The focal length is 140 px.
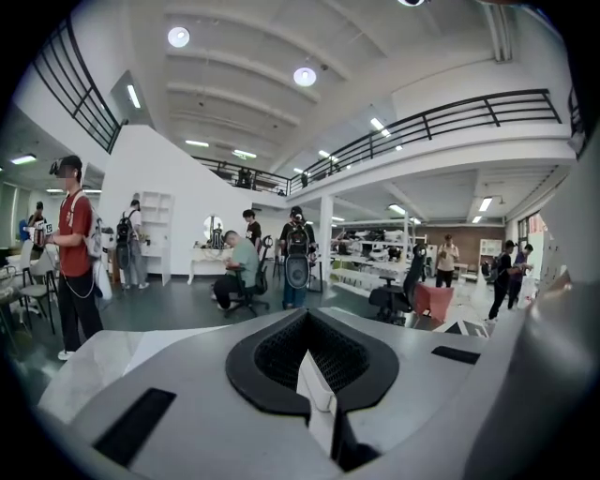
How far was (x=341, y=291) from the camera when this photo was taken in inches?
118.61

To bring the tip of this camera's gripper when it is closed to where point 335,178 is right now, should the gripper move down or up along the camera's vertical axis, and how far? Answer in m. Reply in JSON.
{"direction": "up", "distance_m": 1.514}

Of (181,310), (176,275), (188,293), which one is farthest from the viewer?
(176,275)

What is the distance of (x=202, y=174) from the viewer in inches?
105.40

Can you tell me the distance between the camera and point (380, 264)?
263.4cm

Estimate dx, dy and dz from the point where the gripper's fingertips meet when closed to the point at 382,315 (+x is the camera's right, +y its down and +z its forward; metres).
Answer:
(1.084, 1.004, 1.563)

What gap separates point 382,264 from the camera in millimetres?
2636

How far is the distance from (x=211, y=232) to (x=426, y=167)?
4416 millimetres

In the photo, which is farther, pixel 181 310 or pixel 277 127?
pixel 277 127

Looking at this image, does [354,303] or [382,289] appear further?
[354,303]

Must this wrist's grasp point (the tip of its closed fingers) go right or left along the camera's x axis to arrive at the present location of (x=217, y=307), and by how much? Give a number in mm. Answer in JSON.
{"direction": "left", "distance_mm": 1262}

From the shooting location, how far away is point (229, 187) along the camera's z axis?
3.088 metres

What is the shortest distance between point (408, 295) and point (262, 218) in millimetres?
5276

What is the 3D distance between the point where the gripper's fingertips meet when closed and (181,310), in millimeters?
2322

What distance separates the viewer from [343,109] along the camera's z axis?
10.689ft

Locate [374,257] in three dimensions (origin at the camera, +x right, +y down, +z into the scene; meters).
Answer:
(1.463, 0.379, 2.747)

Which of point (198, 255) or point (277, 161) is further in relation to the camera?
point (277, 161)

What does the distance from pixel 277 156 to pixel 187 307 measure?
6.798 meters

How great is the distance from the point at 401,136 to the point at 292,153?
167.09 inches

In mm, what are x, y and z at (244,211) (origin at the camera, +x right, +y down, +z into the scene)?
(-1368, -638, 3088)

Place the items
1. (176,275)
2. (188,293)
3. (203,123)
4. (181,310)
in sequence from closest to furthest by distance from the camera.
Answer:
(181,310) < (188,293) < (176,275) < (203,123)

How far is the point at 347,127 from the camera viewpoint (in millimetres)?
4557

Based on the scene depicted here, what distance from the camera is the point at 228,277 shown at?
1679 millimetres

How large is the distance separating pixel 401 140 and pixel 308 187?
266.8cm

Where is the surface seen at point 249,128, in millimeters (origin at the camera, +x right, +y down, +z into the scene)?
(-2231, -4570, 4797)

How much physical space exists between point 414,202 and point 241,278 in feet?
17.157

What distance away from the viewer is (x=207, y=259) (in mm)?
2662
